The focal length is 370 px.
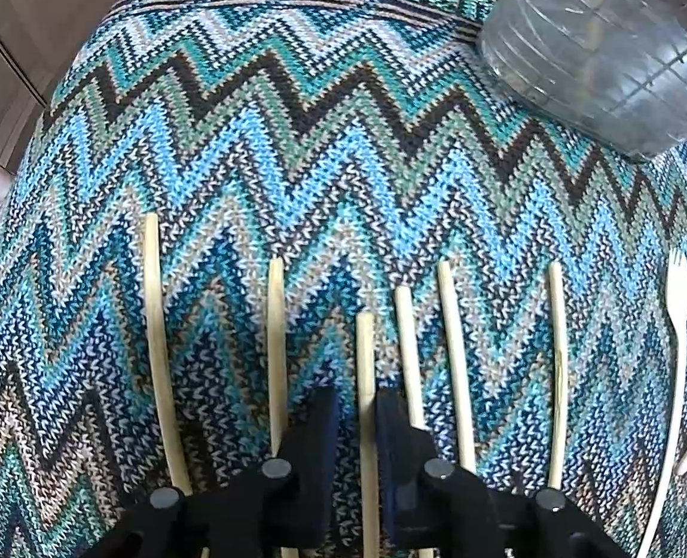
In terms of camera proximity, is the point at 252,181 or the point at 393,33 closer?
the point at 252,181

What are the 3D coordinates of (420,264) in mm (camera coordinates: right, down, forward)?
(28, -6, 134)

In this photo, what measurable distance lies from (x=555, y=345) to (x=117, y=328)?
17.1 centimetres

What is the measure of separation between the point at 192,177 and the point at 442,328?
111 mm

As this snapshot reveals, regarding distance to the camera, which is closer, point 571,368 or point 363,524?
point 363,524

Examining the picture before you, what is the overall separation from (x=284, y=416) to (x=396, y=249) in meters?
0.071

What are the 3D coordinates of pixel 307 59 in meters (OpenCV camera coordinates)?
(-0.018, -0.103, 0.149)

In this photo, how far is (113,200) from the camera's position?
0.407 ft

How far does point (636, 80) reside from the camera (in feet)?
0.367

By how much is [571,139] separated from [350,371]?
16.7 cm

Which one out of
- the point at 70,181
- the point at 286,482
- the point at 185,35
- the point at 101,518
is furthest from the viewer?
the point at 185,35

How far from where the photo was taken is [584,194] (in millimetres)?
153

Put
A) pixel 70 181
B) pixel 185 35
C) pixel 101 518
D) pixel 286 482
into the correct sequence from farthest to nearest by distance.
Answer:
pixel 185 35
pixel 70 181
pixel 101 518
pixel 286 482

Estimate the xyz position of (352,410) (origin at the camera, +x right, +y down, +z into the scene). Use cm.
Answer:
(0.3, 4.5, 12.0)

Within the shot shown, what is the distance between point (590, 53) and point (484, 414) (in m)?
0.163

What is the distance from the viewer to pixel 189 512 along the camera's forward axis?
0.061m

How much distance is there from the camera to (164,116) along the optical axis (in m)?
0.134

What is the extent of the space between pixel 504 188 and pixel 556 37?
7.8 centimetres

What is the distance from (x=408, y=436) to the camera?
0.087 metres

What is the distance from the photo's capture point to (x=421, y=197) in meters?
0.140

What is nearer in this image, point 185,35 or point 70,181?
point 70,181

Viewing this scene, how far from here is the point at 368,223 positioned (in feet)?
0.441

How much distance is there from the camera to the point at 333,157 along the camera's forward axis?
0.455ft
